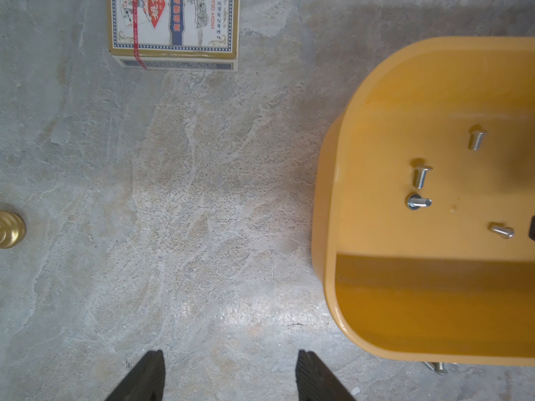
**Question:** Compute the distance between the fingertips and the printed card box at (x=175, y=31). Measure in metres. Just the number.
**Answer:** 0.185

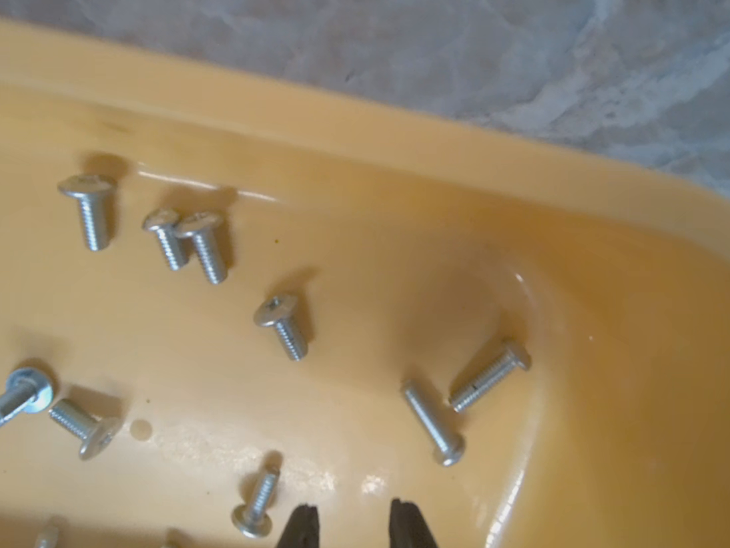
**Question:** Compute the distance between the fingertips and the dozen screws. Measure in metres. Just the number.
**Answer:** 0.089

